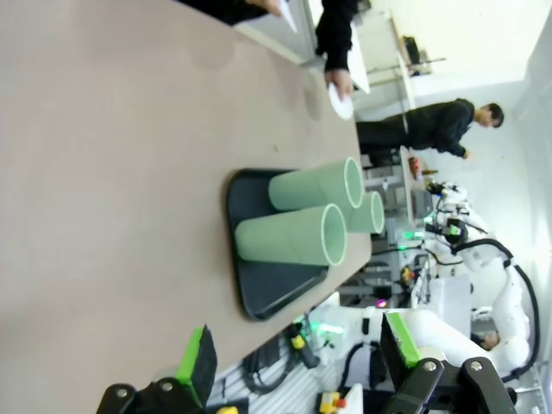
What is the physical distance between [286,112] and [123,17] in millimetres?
485

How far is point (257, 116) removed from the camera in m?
0.69

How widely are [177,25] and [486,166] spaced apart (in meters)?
4.98

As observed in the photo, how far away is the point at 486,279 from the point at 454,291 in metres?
2.00

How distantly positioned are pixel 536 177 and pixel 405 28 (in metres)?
2.93

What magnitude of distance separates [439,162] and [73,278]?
5.04 meters

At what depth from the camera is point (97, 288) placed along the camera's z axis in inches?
12.15

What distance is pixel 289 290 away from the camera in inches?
25.01

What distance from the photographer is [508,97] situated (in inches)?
136.94

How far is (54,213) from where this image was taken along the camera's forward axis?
27.2 cm

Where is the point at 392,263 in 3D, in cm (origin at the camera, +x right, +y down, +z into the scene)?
(99.8, 41.2, 241.6)

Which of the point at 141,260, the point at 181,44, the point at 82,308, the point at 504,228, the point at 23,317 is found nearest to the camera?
the point at 23,317

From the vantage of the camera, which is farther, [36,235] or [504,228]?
[504,228]

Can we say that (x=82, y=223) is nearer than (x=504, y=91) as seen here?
Yes

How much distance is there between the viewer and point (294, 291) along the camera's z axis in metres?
0.65

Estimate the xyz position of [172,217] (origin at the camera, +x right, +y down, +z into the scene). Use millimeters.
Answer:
(-142, 6, 437)

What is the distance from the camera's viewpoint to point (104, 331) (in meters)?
0.31

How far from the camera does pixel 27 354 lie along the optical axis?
21.2cm

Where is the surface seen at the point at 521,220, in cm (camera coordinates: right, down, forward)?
(382.3, 10.7, 366.6)

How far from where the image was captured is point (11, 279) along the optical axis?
21.7 centimetres

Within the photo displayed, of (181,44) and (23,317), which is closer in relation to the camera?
(23,317)

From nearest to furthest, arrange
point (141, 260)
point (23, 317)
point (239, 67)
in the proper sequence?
point (23, 317), point (141, 260), point (239, 67)

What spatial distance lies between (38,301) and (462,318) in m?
3.00
